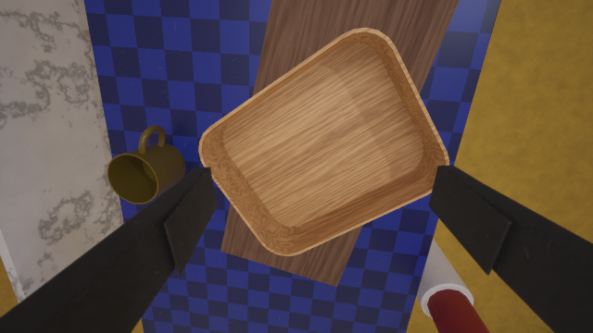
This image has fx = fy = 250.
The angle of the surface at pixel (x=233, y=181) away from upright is 0 deg.
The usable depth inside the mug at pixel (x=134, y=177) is 7.2 centimetres.
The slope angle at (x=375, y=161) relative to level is 0 deg.
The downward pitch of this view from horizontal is 70 deg.
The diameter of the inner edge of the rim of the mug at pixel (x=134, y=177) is 7.8 centimetres.
